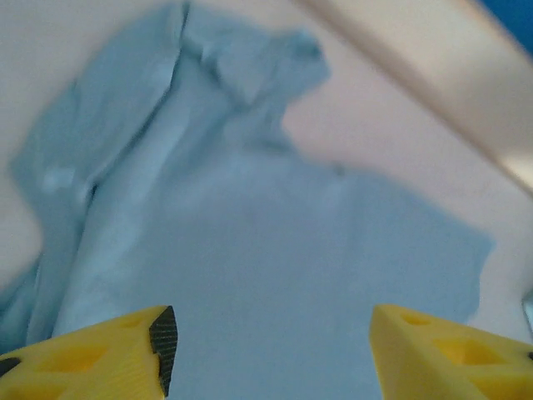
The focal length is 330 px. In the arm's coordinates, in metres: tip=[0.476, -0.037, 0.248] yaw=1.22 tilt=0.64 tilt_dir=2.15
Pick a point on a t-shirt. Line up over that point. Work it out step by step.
T-shirt: pixel (266, 234)
Spot straight below the gripper: (172, 249)
Error right in the picture ≈ 0.095 m
Error up in the picture ≈ 0.010 m
Picture right, in the arm's axes = (cos(yaw), sin(yaw)) = (cos(1.22), sin(1.22)) = (0.344, 0.939)
Picture up, in the arm's axes = (-sin(yaw), cos(yaw)) = (-0.939, 0.344)
Move = error right × picture right + error up × picture up = 0.095 × (0.344, 0.939) + 0.010 × (-0.939, 0.344) = (0.023, 0.093) m
Goal = tip + move = (0.476, -0.037) + (0.023, 0.093) = (0.499, 0.056) m
Length of the move = √(0.023² + 0.093²) = 0.096 m
Lined up before the move (within 0.02 m)? 0.096 ≥ 0.02, so no
